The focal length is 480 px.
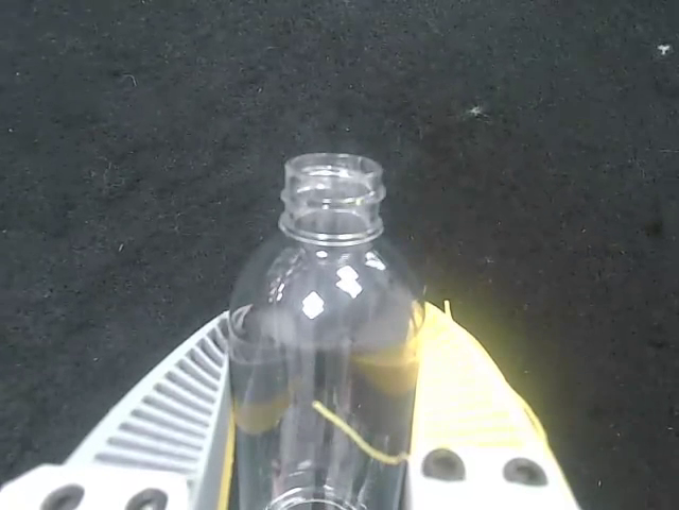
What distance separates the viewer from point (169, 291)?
0.193 meters

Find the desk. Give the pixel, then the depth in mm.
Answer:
(127, 160), 210 mm

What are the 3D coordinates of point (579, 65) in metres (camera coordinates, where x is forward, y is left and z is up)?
(0.294, -0.152, 0.111)

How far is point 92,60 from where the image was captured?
8.92 inches

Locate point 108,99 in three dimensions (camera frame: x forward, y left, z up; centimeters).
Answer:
(22.0, 9.9, 6.8)

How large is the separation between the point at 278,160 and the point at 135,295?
0.087 m

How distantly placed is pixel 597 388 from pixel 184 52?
0.248m

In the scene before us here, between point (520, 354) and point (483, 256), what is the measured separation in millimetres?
47

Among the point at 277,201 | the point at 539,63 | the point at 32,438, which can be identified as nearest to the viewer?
the point at 32,438

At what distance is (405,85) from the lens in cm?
26.0

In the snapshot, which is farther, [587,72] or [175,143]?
[587,72]

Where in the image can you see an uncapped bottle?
(330,266)

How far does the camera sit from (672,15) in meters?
0.335

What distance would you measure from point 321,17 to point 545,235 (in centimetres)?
16.6

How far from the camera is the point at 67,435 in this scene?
0.167 meters

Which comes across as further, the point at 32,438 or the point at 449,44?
the point at 449,44

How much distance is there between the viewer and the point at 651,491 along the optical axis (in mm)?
201

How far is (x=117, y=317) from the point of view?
18.5 cm

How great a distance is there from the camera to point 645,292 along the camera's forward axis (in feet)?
0.787
